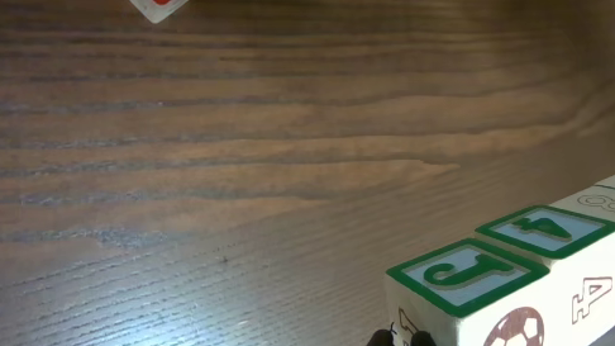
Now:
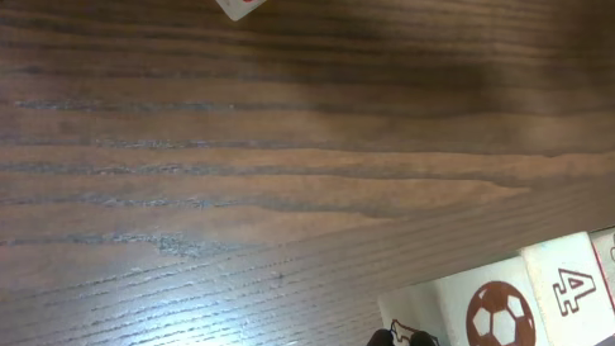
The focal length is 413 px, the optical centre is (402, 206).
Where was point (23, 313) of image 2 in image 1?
out of view
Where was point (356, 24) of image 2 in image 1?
[274, 21]
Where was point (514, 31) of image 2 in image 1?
[428, 19]
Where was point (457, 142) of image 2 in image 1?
[384, 125]
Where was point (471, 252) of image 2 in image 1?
[408, 227]
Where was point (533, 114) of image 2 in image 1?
[454, 95]
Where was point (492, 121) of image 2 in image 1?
[416, 103]
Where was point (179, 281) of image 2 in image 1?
[124, 272]
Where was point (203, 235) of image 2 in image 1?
[144, 226]
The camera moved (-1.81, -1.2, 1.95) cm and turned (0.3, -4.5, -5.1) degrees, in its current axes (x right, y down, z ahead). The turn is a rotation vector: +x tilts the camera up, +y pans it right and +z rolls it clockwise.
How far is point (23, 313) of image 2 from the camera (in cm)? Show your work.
Same point in image 1: out of view, so can't triangulate
Depth ~ 15.0 cm
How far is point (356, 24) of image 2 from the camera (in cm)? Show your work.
Same point in image 1: (274, 21)
Lens distortion: small
Corrected for the turn = (274, 21) rotated by (-0.3, 4.5, 5.1) degrees = (325, 18)
Parallax in x = 325 - 356 = -31 px
Pixels from centre = 325 - 402 = -77 px
Depth = (focal length * move right - pixels from centre * move ahead) / parallax = (413 * (-1.81) - (-77) * 1.95) / (-31) = (-747.53 - (-150.15)) / (-31) = -597.38 / (-31) = 19.3 cm
